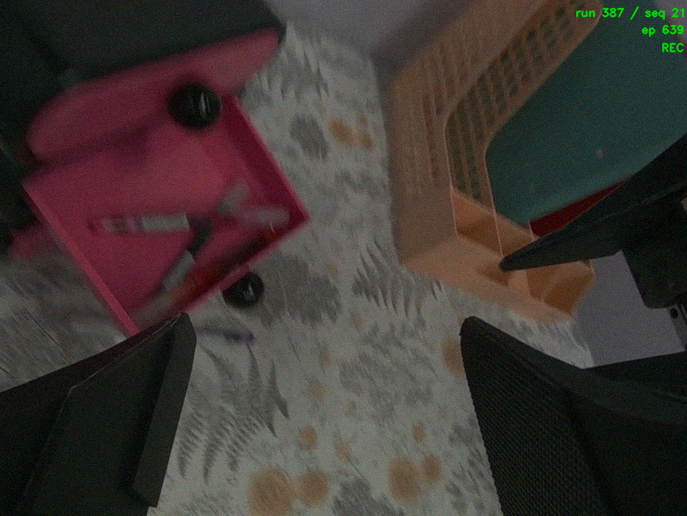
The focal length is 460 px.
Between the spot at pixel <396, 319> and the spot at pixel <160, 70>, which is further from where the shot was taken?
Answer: The spot at pixel <396, 319>.
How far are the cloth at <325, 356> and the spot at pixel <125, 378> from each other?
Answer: 13.9 inches.
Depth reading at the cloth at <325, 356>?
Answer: 17.5 inches.
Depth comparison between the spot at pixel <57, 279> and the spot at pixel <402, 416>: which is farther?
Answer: The spot at pixel <402, 416>.
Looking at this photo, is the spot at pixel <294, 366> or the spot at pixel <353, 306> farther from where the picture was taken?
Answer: The spot at pixel <353, 306>.
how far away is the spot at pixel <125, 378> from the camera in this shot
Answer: 3.9 inches.
